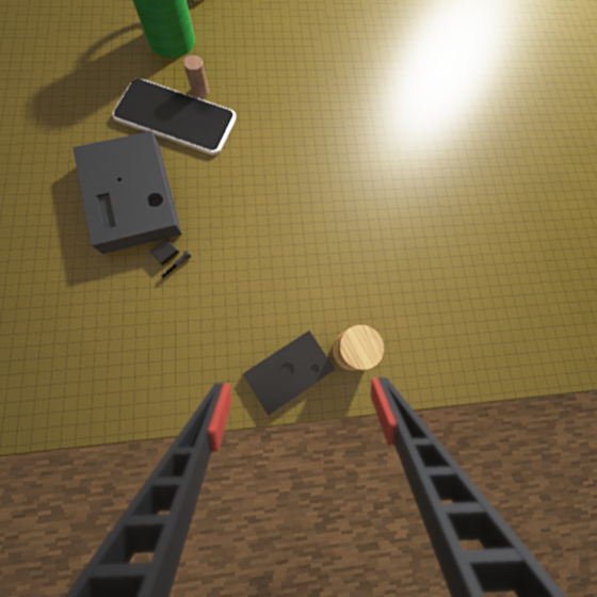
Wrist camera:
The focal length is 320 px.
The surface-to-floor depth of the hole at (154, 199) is 14 millimeters.
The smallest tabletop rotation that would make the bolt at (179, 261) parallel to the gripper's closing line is 45°.
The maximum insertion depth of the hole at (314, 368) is 3 millimeters.
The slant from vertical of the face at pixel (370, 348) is 90°.
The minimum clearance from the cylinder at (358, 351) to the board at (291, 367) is 8 millimeters.
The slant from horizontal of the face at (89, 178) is 0°.
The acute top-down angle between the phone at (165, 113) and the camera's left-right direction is 19°.
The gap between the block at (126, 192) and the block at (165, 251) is 5 millimeters.
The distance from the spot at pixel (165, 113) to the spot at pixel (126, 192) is 139 millimeters.
